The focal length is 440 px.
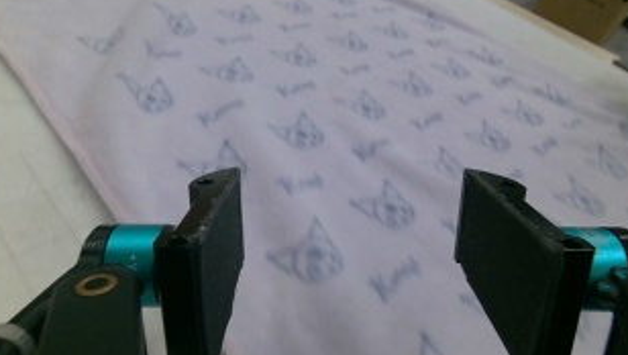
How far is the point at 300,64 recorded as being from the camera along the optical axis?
29.1 cm

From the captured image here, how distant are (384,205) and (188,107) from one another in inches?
4.44

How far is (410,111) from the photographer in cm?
28.0

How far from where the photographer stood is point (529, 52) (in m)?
0.401

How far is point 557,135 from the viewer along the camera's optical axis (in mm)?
297

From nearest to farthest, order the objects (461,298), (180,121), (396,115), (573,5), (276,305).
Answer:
(276,305) → (461,298) → (180,121) → (396,115) → (573,5)

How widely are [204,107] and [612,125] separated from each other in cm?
29.5

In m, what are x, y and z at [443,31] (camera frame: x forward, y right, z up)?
(0.388, 0.113, 0.127)

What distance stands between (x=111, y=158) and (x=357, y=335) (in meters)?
0.129

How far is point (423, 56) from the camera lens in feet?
1.121

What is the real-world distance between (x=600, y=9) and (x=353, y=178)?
275.9cm

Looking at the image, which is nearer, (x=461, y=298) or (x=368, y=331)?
(x=368, y=331)

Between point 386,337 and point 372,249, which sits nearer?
point 386,337

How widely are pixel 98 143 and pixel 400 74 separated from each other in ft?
0.662

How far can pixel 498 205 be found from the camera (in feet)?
0.292

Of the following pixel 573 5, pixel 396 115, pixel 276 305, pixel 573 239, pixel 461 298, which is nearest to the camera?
pixel 573 239

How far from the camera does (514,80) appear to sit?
1.137ft

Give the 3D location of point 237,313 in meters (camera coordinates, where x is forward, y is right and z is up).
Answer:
(0.155, -0.027, -0.048)

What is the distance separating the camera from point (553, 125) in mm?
307

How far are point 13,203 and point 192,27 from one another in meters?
0.172

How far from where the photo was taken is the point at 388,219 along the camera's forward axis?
0.206m

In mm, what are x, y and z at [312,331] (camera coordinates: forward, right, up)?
(156, 0, -55)

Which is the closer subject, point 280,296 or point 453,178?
point 280,296
